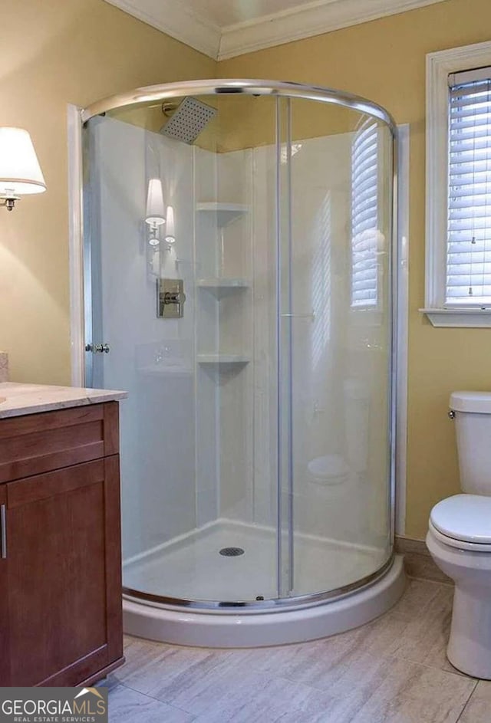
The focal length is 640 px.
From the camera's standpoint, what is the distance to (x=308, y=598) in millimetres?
2207

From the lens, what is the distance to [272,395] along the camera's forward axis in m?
2.60

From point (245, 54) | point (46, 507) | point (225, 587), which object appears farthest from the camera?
point (245, 54)

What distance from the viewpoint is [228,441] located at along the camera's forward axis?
2.78m

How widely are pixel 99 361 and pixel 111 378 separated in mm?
81

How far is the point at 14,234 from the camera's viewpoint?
2135mm

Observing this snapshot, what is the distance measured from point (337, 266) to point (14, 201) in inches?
46.4

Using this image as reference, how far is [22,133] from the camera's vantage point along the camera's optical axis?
6.31ft

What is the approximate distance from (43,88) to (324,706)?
7.08ft

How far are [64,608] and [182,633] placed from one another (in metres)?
0.57

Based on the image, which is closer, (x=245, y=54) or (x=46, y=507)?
(x=46, y=507)

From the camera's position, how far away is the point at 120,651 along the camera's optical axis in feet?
6.12

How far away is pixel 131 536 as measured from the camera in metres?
2.49

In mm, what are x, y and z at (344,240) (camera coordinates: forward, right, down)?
(2453, 380, -463)

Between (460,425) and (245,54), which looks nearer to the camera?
(460,425)

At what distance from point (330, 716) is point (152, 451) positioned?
1.19 meters

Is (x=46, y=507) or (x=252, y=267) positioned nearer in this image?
(x=46, y=507)

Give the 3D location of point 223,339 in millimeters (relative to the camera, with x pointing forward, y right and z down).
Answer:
(2713, -92, -94)

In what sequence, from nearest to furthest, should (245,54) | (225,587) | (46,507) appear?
(46,507), (225,587), (245,54)

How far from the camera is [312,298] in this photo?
97.9 inches

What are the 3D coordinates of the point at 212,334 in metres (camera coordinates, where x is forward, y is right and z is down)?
(2.71, -0.14, -0.11)

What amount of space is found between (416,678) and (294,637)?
0.40m

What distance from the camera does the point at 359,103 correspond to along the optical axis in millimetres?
2375
